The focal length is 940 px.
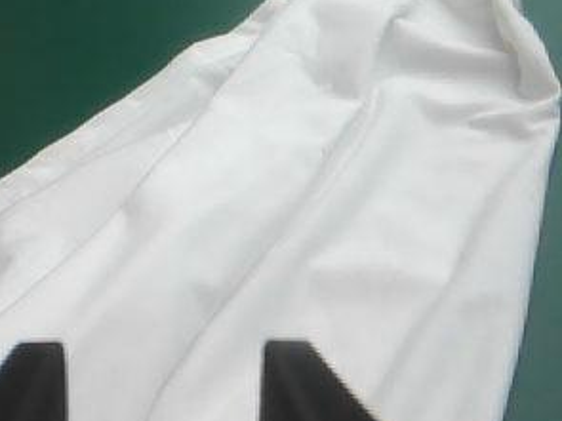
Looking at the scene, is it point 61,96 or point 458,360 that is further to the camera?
point 61,96

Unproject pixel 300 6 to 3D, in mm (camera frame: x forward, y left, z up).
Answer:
(505, -10, 109)

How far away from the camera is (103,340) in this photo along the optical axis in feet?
1.225

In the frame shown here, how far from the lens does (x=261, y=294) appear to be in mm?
407

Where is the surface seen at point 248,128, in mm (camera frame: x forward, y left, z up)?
(452, 15, 39)

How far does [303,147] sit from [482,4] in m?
0.133

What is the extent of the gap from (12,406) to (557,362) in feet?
1.031

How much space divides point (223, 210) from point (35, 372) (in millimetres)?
313

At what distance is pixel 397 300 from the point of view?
0.397 metres

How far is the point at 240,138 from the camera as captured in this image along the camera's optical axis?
0.447m

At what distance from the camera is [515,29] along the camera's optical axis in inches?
18.93

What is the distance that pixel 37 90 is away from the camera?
1.725 feet

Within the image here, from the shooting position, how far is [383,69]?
488 millimetres

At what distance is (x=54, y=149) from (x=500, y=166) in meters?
0.222

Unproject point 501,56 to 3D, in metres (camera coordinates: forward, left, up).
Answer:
(0.483, -0.108, 0.077)

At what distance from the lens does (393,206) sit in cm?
43.0

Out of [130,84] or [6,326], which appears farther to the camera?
[130,84]

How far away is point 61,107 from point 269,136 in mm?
135

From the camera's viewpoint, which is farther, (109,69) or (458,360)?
(109,69)

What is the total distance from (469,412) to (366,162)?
5.24 inches

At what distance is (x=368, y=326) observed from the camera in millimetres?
391
